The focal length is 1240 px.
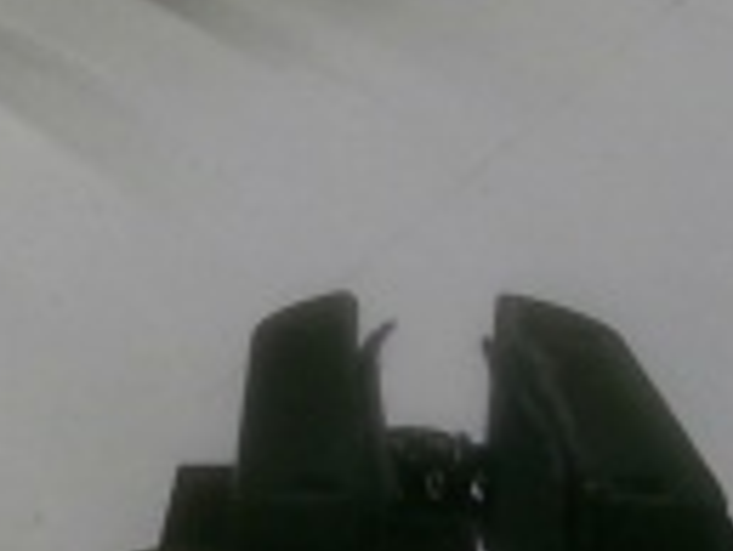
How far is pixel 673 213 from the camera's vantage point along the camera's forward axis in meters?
0.211

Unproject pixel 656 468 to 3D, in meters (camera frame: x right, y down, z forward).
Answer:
(0.018, 0.012, 0.076)

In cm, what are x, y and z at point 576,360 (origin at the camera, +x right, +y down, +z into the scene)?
(1.5, 0.6, 9.1)

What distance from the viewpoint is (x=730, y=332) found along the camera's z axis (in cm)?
19.3

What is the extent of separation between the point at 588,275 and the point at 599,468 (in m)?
0.126

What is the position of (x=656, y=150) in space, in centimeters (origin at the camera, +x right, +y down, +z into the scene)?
(5.1, -2.2, 22.2)

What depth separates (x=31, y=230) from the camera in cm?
19.9

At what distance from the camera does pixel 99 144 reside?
0.703 feet

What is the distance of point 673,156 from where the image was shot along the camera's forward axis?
22.1cm

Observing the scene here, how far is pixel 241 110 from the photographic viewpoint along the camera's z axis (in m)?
0.223

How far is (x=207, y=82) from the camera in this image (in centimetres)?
22.8

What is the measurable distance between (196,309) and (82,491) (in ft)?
0.118

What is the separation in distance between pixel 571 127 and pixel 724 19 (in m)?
0.049

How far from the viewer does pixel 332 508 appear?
0.075 m

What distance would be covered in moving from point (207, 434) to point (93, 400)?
18 millimetres

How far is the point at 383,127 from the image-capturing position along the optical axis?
222mm

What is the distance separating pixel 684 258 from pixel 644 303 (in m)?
0.013
